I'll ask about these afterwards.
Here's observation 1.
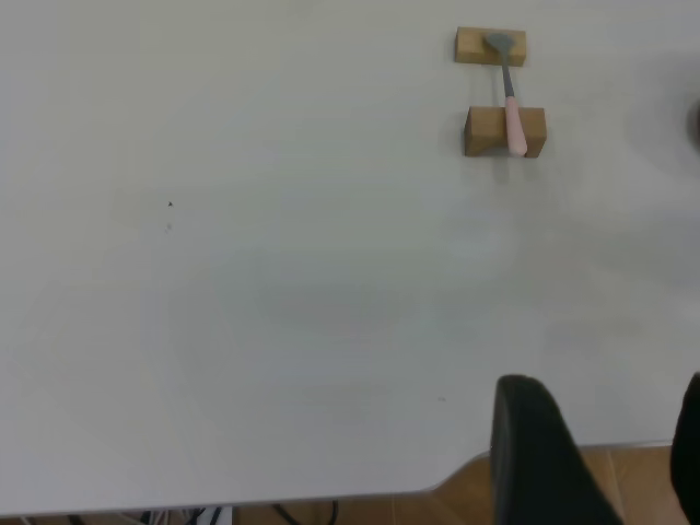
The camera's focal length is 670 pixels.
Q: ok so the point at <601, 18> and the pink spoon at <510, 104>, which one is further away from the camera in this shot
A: the point at <601, 18>
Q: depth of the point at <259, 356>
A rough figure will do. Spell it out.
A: nineteen inches
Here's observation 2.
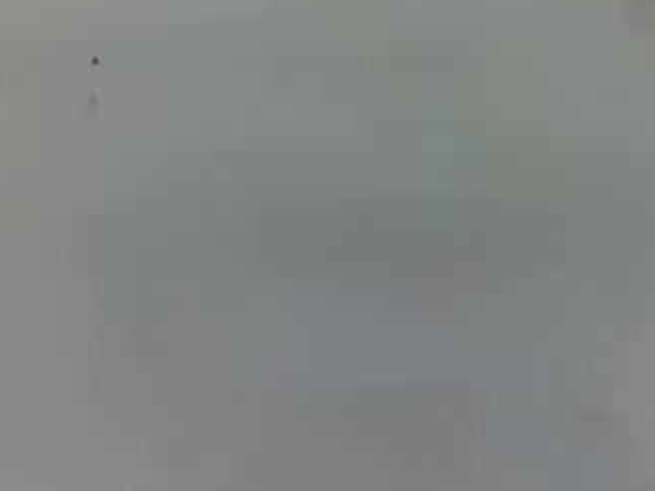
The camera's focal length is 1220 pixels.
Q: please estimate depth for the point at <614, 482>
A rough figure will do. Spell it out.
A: eighteen inches
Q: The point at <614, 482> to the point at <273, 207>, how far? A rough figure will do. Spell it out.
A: seven inches
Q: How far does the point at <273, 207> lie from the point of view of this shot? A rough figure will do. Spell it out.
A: twenty inches
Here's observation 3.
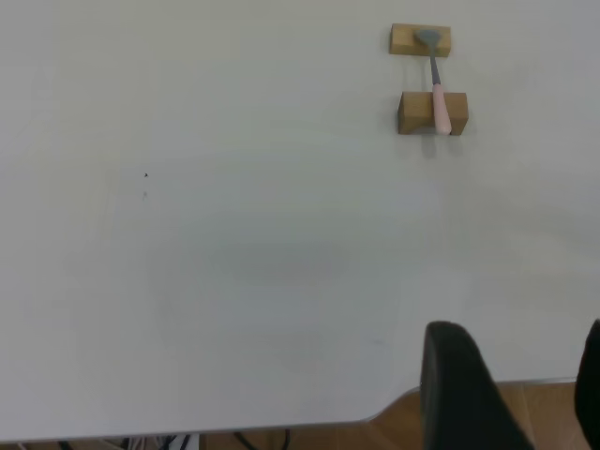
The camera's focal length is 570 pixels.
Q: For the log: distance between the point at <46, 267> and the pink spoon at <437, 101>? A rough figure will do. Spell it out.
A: fifteen inches
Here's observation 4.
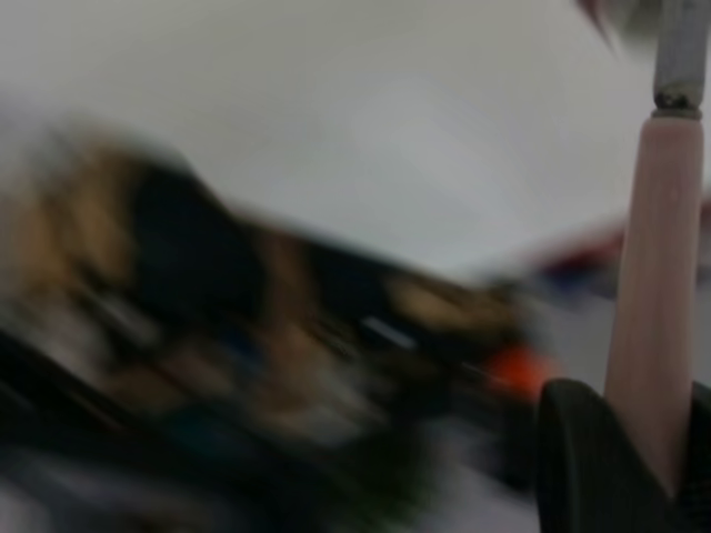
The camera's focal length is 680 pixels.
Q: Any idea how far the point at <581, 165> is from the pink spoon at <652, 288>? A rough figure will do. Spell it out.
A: seventeen inches
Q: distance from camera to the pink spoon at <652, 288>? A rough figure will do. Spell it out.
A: four inches
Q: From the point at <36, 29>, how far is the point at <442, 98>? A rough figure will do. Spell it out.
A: eight inches
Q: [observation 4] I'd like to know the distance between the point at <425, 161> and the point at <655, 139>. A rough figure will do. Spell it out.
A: thirteen inches
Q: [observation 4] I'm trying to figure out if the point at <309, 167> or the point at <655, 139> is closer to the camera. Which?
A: the point at <655, 139>
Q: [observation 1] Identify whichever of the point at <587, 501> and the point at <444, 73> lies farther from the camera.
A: the point at <444, 73>
